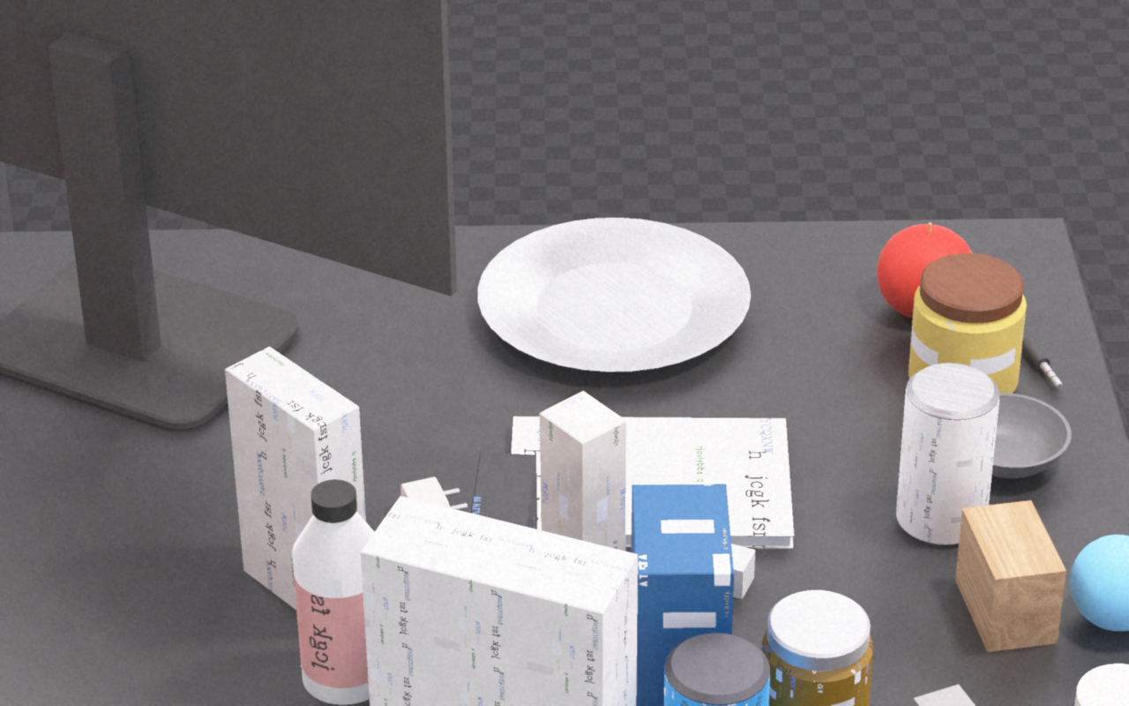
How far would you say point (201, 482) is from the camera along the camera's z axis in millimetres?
2118

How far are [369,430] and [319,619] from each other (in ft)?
1.039

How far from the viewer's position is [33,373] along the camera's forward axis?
221.6 centimetres

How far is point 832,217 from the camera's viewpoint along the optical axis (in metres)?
4.101

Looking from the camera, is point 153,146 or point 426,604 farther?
point 153,146

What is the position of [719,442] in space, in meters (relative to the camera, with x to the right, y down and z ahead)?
(0.117, 0.068, 2.134)

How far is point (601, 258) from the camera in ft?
7.716

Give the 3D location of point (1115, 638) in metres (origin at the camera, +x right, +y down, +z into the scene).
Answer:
(0.384, 0.199, 1.967)

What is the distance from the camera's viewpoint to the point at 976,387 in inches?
78.84

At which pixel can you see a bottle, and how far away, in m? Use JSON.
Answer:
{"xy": [332, 596], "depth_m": 1.861}

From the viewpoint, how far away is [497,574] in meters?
1.703

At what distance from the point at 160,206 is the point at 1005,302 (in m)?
0.649

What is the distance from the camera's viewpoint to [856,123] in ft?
14.160

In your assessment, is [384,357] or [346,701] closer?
[346,701]

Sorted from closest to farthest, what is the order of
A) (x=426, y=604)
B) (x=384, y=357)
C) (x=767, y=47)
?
(x=426, y=604), (x=384, y=357), (x=767, y=47)

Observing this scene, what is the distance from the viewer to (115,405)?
2.185m

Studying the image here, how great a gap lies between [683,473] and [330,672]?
342mm

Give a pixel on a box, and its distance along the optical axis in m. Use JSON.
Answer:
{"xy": [286, 458], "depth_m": 1.916}

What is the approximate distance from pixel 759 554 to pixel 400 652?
14.90 inches
